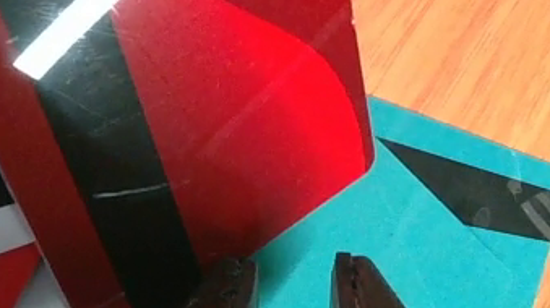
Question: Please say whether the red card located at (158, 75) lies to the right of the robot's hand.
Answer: no

